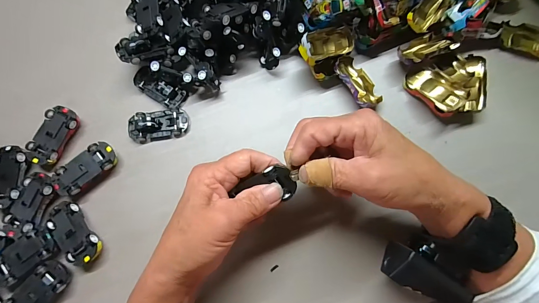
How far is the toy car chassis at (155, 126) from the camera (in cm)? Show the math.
Endpoints: (127, 129), (190, 123)
Physical size: about 6.8 cm
Size in pixels = sqrt((190 - 127)^2 + (129 - 123)^2) = 63 px
Focal length: about 290 px
Distance = focal length * physical size / size in pixels = 290 * 6.8 / 63 = 31.3 cm
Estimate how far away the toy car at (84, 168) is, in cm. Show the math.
Endpoints: (55, 190), (113, 148)
Physical size: about 7.5 cm
Size in pixels = sqrt((113 - 55)^2 + (190 - 148)^2) = 72 px
Distance = focal length * physical size / size in pixels = 290 * 7.5 / 72 = 30.2 cm
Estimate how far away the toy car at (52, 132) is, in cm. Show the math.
Endpoints: (68, 108), (34, 164)
Physical size: about 7.2 cm
Size in pixels = sqrt((68 - 34)^2 + (164 - 108)^2) = 66 px
Distance = focal length * physical size / size in pixels = 290 * 7.2 / 66 = 31.6 cm
